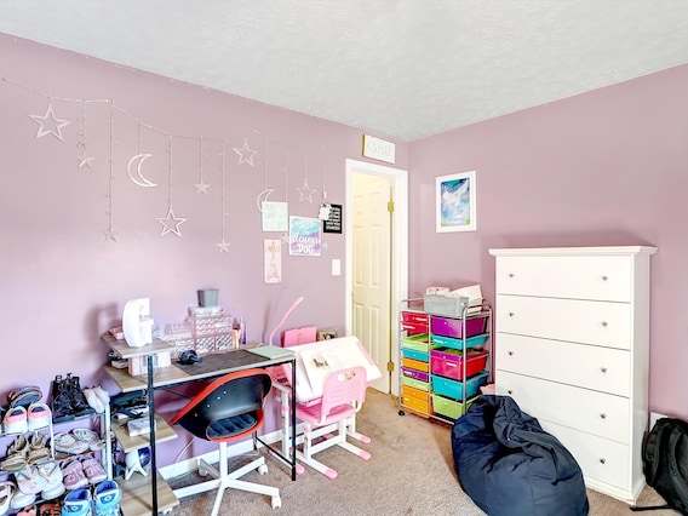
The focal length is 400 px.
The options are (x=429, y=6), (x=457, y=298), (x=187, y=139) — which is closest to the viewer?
(x=429, y=6)

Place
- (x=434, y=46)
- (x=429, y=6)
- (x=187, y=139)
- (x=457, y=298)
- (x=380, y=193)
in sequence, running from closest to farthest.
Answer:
1. (x=429, y=6)
2. (x=434, y=46)
3. (x=187, y=139)
4. (x=457, y=298)
5. (x=380, y=193)

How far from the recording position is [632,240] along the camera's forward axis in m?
2.48

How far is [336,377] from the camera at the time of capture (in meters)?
2.44

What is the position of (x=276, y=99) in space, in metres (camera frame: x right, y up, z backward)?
(-0.47, 1.10, -2.77)

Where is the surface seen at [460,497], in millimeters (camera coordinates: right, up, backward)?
(669, -1370, -2275)

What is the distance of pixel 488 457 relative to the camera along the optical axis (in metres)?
2.26

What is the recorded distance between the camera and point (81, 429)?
2075 mm

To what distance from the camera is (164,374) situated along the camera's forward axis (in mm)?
1984

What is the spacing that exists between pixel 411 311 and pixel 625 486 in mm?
1732

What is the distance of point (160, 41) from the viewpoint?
2.04 m

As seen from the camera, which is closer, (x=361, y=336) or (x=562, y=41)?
(x=562, y=41)

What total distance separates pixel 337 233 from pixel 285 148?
79 cm

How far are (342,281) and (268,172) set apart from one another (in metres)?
1.07

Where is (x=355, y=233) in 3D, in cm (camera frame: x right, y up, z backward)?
(12, 26, -422)

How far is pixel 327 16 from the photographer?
1808mm

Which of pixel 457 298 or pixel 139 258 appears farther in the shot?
pixel 457 298

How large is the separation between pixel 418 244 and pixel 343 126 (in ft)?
4.18

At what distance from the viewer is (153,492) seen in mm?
1854

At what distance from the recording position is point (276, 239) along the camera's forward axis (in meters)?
2.92

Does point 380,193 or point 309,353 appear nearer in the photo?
point 309,353

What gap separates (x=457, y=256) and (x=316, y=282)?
125 centimetres

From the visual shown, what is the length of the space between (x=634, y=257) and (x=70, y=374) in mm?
3050
